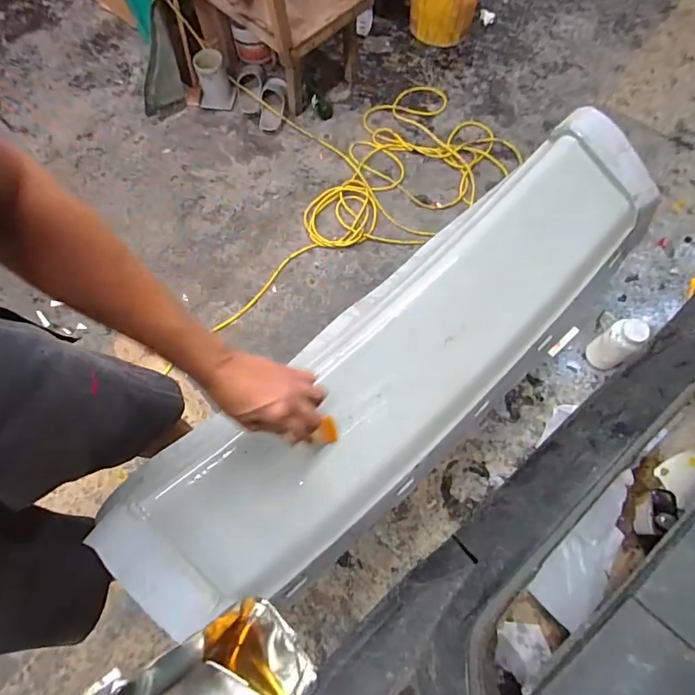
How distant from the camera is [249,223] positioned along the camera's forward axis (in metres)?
1.58

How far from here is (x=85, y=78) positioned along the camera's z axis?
6.087 ft

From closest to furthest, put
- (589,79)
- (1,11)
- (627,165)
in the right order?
(627,165) < (589,79) < (1,11)

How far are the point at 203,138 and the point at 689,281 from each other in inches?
69.19

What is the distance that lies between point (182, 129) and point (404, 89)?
88.2cm

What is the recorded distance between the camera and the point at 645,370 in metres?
0.93

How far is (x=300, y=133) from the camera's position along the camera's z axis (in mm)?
1697

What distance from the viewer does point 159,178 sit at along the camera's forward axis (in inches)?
64.93

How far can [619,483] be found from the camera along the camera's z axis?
1.19 metres

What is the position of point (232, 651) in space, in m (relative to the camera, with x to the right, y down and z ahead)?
(-0.117, 0.308, 0.461)

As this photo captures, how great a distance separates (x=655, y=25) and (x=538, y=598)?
7.398 ft

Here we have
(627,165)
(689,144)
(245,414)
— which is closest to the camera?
(245,414)

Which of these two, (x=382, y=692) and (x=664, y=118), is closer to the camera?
(x=382, y=692)

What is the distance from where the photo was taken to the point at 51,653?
1126 mm

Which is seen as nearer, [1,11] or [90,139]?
[90,139]

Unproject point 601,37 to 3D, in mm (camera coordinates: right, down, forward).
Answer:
(1048, -1281, 1875)

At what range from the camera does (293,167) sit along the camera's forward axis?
1.65 metres

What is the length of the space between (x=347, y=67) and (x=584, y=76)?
0.94 metres

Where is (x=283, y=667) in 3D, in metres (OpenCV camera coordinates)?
(-0.063, 0.316, 0.449)

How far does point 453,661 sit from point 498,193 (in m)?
0.78

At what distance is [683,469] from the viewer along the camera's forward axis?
1194 mm

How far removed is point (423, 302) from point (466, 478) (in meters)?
0.70
